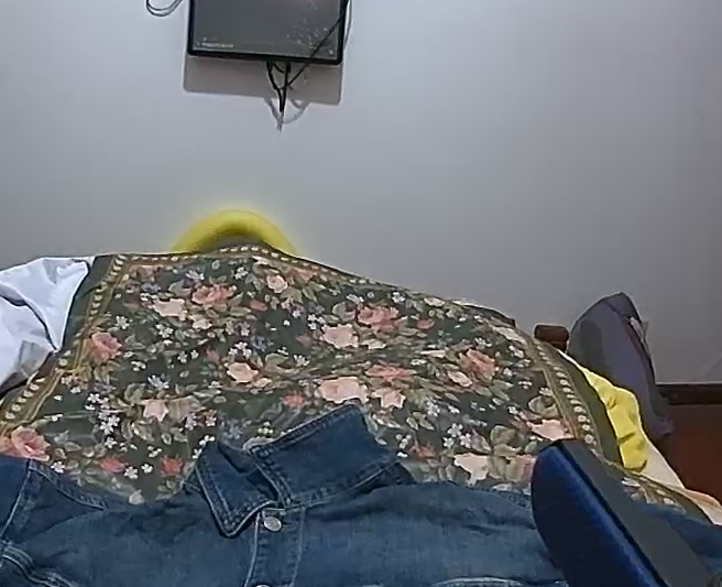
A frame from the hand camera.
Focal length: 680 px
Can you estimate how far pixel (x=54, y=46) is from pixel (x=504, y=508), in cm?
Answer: 168.1 centimeters
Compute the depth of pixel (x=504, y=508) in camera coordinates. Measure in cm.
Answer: 58.8 centimeters
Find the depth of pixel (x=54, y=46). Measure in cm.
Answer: 164.3 centimeters
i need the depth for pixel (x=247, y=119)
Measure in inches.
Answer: 70.1 inches
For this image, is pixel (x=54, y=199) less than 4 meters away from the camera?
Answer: yes
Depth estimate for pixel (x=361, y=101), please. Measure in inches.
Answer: 70.9 inches
